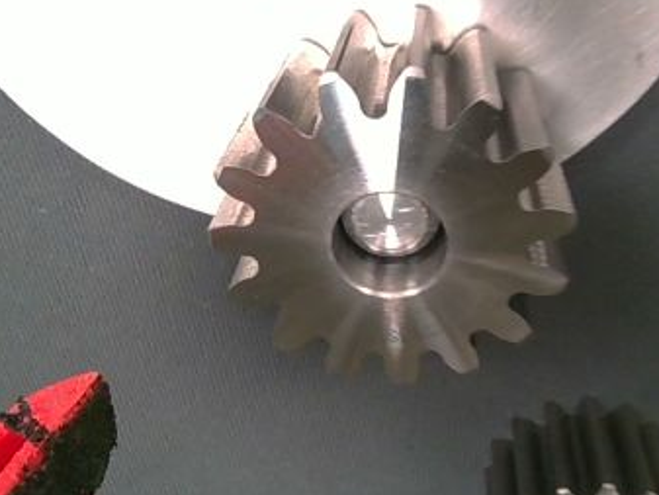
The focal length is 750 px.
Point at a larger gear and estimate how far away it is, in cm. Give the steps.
Location: (395, 206)
Opposite edges: (233, 253), (549, 148)
Apparent size = sqrt((549 - 233)^2 + (253 - 148)^2) = 333 px
Real size ≈ 4.5 cm
Depth = focal length * real size / apparent size = 750 * 4.5 / 333 = 10.1 cm
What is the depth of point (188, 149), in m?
0.132
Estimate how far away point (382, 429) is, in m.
0.174
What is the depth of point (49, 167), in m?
0.143
